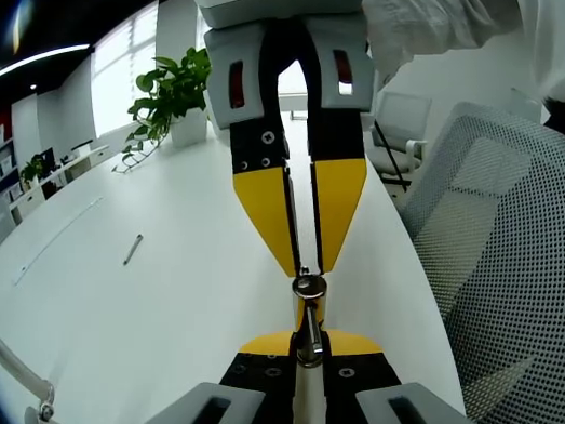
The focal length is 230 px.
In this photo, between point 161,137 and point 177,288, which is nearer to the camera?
point 177,288

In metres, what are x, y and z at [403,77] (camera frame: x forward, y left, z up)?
(1.709, -1.124, 1.350)

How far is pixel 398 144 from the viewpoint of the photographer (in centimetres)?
149.9

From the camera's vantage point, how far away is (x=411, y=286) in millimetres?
148

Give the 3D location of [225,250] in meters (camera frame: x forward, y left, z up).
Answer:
(0.208, 0.054, -0.035)

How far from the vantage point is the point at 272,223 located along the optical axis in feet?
0.293

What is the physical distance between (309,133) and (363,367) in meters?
0.092

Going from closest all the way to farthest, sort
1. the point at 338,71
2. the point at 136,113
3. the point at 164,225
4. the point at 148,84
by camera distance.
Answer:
the point at 338,71
the point at 164,225
the point at 136,113
the point at 148,84

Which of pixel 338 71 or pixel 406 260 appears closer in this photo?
pixel 338 71

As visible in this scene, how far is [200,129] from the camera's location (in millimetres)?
717

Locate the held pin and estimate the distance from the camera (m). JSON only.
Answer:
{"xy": [310, 316], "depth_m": 0.087}

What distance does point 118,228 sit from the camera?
0.265 meters

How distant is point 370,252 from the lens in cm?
18.9

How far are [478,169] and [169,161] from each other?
64.9 centimetres

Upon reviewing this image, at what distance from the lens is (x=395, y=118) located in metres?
1.517

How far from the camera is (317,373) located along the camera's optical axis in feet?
0.334

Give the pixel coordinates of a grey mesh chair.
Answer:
(506, 261)

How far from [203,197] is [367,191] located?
0.235 meters

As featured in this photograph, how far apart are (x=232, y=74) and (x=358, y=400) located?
132 millimetres
